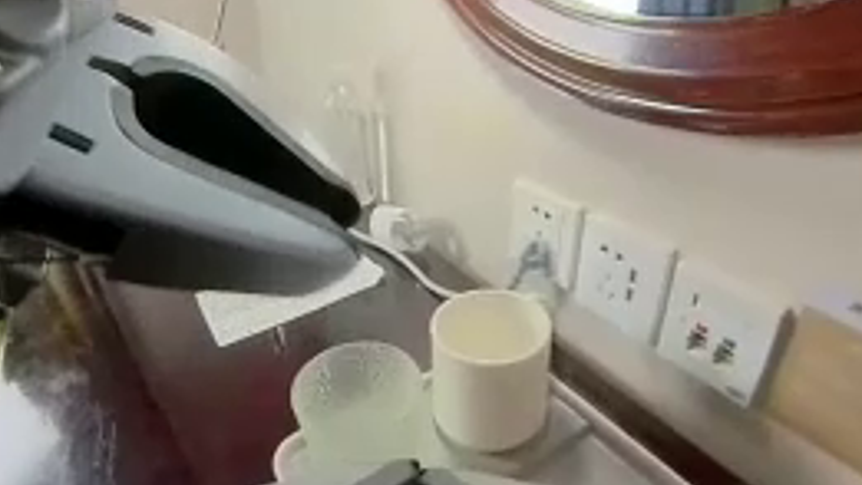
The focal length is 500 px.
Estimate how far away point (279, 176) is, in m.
0.17
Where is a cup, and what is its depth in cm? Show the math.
Position in the image: (487, 334)
Edges: (490, 291), (490, 450)
Size in the image = 450 − 291 = 159 px
Physical size ≈ 11.4 cm
Distance from the camera = focal length × physical size ÷ size in the image = 500 × 11.4 ÷ 159 = 35.8 cm
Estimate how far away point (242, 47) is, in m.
1.24
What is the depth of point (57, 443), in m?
0.37
